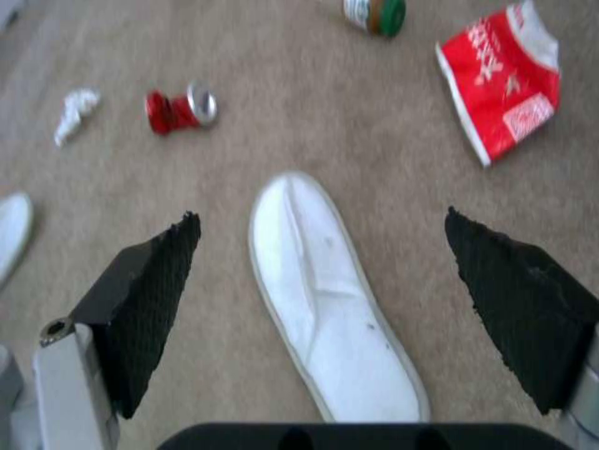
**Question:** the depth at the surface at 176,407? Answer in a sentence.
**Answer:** The surface at 176,407 sits 36.1 cm from the camera.

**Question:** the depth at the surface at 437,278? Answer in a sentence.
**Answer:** The surface at 437,278 sits 33.9 cm from the camera.

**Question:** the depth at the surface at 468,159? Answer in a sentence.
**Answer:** The surface at 468,159 sits 36.8 cm from the camera.

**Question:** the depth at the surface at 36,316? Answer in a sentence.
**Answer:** The surface at 36,316 sits 49.3 cm from the camera.

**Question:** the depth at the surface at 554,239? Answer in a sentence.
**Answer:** The surface at 554,239 sits 31.3 cm from the camera.

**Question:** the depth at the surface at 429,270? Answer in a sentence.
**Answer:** The surface at 429,270 sits 34.4 cm from the camera.

